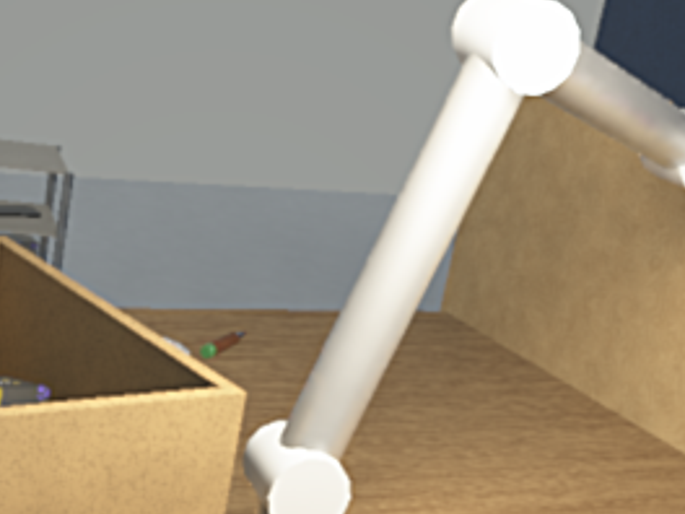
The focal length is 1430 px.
Camera distance of the spot at (169, 318) (centimetres)? Digits only.
Answer:
168.8
Of the spot at (154, 471) and the spot at (681, 123), is the latter farther from the camera?
Answer:
Yes
What's the range from the camera to the spot at (595, 385) (centimetres)? Digits only.
Answer:
168.9
